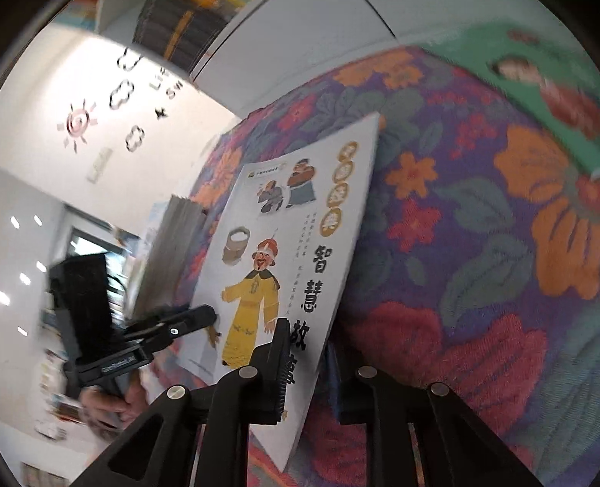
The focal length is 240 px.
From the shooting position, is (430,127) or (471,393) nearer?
(471,393)

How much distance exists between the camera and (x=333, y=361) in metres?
0.078

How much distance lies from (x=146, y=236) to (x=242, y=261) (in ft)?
0.852

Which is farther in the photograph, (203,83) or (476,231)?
(203,83)

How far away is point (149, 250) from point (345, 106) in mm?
307

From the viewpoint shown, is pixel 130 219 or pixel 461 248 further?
pixel 130 219

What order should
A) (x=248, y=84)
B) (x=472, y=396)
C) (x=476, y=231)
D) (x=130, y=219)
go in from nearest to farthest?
(x=472, y=396) < (x=476, y=231) < (x=248, y=84) < (x=130, y=219)

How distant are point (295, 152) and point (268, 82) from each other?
37.0 centimetres

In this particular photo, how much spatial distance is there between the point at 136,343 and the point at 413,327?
7.83 inches

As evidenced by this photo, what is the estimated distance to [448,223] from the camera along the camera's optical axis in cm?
10.0

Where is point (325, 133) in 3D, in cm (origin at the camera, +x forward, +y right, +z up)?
(20.5, 2.3, 10.4)

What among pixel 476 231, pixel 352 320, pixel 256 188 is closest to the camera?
pixel 476 231

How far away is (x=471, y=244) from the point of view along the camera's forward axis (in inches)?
3.45

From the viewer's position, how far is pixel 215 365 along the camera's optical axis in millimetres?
171

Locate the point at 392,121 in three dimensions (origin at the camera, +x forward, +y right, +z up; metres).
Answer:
(0.155, 0.069, 0.095)

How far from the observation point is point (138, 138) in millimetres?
1261

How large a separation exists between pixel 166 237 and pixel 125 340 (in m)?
0.183

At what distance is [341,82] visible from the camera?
0.238 metres

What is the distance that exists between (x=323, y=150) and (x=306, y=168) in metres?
0.022

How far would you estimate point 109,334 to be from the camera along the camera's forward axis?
0.143 meters

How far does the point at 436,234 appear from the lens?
103 millimetres

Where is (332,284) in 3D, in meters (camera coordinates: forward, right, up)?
(0.123, 0.017, -0.022)

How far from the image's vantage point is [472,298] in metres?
0.079
